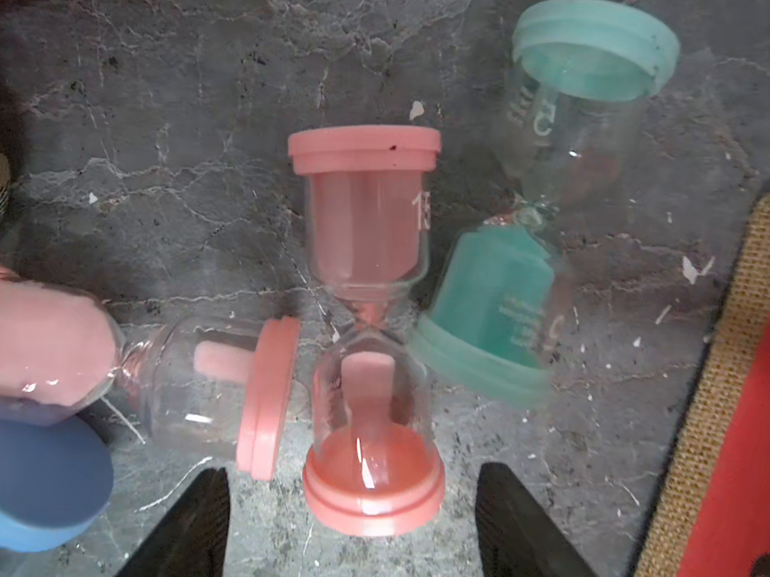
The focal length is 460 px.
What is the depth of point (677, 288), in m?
0.161
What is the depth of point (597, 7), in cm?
12.0
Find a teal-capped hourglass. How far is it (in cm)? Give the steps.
Pixel: (593, 49)
Opposite edges: (465, 385), (612, 2)
Apparent span = √((612 − 465)² + (385 − 2)²) = 410 px
Actual span ≈ 10.2 cm
Depth = focal length × actual span / apparent span = 460 × 10.2 / 410 = 11.4 cm
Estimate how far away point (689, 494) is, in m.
0.164
